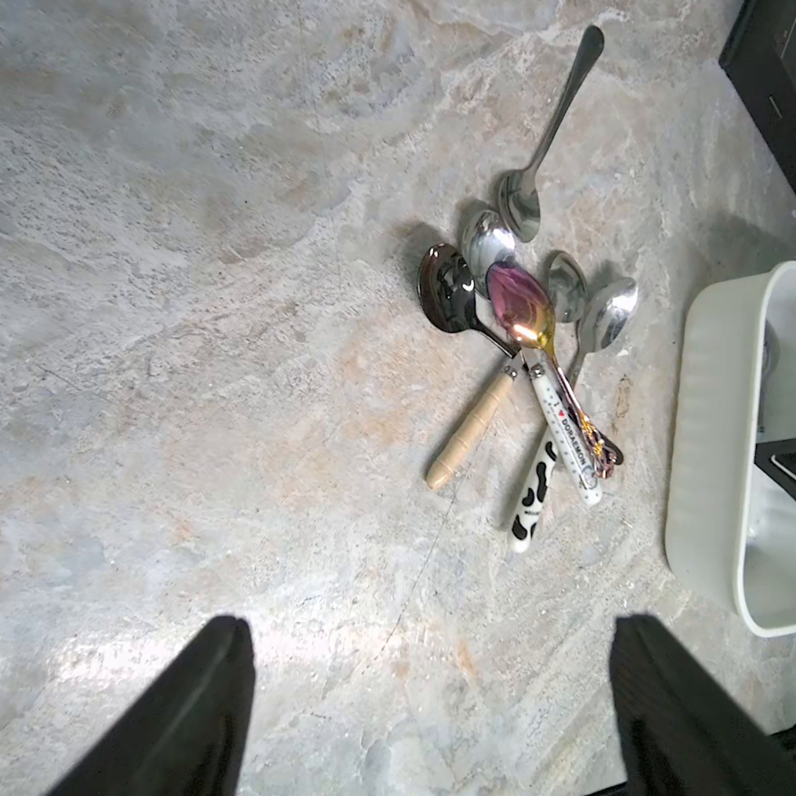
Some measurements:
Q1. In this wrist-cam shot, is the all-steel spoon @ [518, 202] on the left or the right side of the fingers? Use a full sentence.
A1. For alignment with the all-steel spoon @ [518, 202], the direction of travel is right.

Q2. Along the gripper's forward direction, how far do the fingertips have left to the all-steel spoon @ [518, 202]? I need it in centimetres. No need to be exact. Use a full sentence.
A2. The along-axis distance from the fingertips to the all-steel spoon @ [518, 202] works out to 25 cm.

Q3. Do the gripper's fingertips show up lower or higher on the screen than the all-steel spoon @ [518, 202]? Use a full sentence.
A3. The gripper's fingertips are lower in the picture.

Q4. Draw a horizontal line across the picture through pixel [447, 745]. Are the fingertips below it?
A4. No.

